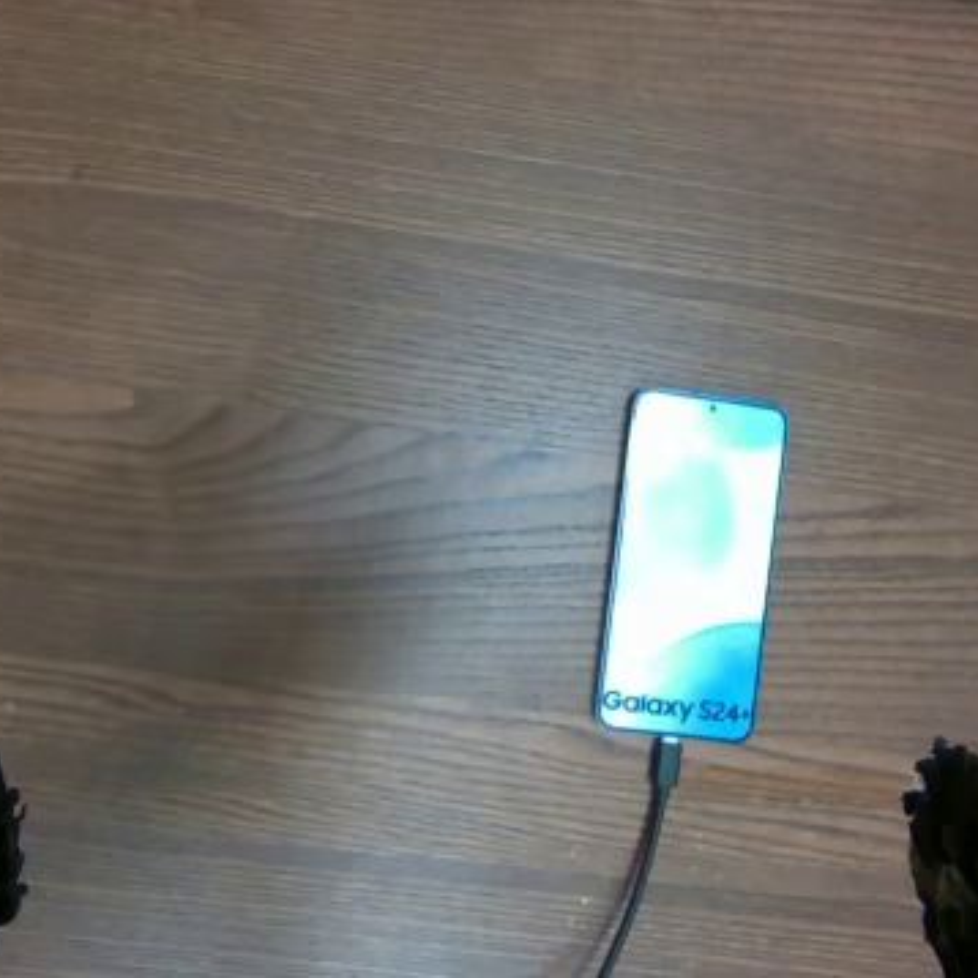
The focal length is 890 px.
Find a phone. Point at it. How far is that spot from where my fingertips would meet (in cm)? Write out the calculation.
Where the fingertips would meet: at (433, 802), depth ~ 9.5 cm
Phone: at (703, 460), depth ~ 41.2 cm
Forward = object depth - fingertip depth = 41.2 - 9.5 = 31.7 cm
Right of the fingertips ~ 12.2 cm
Down from the fingertips ~ -4.7 cm
Total distance = sqrt(forward**2 + right**2 + down**2) = sqrt(31.7**2 + 12.2**2 + (-4.7)**2) = 34.3 cm
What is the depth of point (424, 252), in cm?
40.9
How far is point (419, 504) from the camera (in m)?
0.406
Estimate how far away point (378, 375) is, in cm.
40.5
